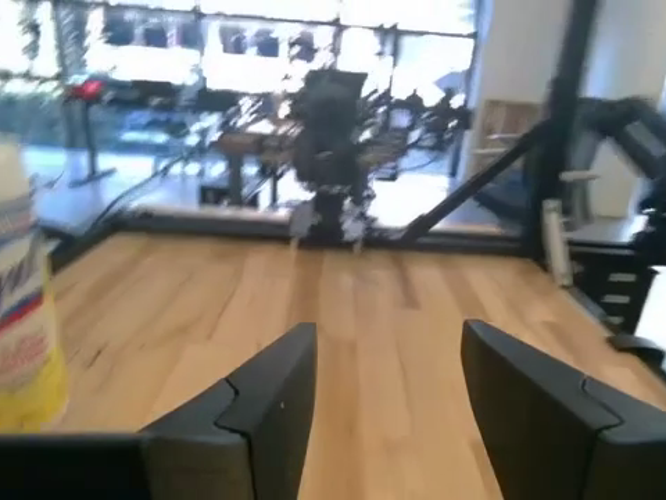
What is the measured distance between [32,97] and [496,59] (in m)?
4.100

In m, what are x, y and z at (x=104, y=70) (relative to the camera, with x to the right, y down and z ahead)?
(-1.940, -1.531, 3.909)

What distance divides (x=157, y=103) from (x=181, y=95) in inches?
9.02

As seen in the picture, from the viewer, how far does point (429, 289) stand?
636mm

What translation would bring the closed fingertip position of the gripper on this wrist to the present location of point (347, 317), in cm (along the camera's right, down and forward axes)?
(0.3, 6.2, 44.0)

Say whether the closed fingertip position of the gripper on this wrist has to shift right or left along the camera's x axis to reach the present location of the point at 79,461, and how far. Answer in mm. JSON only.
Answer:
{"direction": "left", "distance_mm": 35}

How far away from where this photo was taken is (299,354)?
0.271 ft

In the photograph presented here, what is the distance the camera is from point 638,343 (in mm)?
504

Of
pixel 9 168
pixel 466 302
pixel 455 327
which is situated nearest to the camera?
pixel 9 168

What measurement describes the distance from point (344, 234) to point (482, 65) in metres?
3.822

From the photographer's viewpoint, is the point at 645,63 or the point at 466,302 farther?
the point at 645,63

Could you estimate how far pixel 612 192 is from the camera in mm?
3693

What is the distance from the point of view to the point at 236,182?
212.9 cm

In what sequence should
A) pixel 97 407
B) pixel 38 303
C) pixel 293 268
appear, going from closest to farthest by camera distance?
pixel 38 303 → pixel 97 407 → pixel 293 268

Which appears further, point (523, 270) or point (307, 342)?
point (523, 270)

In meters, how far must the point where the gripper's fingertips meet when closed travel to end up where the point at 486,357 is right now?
0.026

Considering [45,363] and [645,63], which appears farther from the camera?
[645,63]

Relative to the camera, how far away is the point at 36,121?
13.431ft

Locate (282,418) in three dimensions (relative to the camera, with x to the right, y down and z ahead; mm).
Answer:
(-8, 26, 70)

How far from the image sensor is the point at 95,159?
13.578 ft

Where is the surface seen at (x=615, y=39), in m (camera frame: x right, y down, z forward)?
(2.349, -1.749, 3.608)

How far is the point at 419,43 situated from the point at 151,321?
3.939 metres

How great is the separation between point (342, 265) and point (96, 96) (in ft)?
13.437

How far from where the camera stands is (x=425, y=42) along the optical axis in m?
3.851

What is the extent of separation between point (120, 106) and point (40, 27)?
0.845 m

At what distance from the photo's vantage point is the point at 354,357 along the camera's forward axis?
0.468m

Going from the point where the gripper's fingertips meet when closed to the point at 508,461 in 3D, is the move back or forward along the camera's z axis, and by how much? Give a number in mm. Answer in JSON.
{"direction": "back", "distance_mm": 28}
